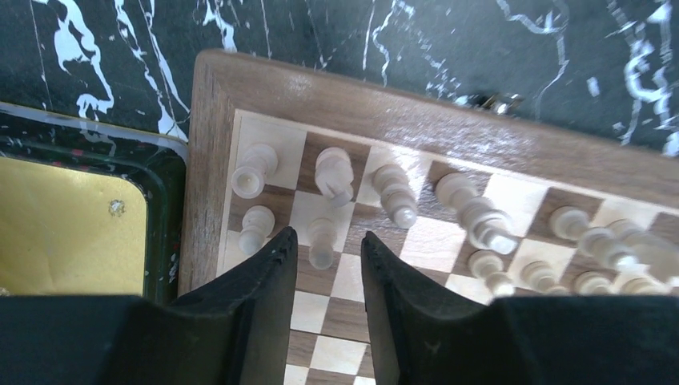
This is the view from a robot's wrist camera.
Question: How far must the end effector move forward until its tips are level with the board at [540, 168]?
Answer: 3.5 centimeters

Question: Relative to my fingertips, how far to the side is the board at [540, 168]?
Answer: right by 10.3 centimeters

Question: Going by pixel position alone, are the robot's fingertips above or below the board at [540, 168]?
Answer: below

